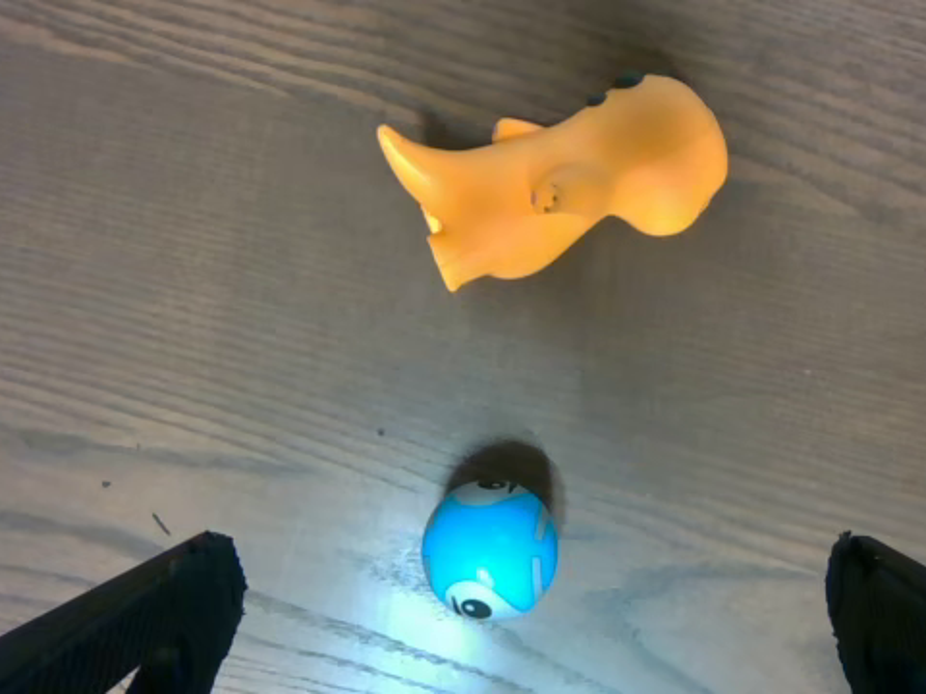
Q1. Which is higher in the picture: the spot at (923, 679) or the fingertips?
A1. the fingertips

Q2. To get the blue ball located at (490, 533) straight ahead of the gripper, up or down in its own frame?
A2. down

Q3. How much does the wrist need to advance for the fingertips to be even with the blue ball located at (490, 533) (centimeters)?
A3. 12.3

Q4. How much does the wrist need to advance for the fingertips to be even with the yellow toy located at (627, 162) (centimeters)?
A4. 19.4

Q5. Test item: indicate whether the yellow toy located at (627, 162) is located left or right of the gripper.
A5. right

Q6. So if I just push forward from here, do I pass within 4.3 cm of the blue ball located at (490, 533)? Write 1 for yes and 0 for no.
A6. 0

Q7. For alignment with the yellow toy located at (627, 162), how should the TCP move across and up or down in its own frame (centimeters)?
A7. 4.2 right / 2.7 up

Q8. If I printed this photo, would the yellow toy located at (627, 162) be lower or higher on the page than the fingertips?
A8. higher

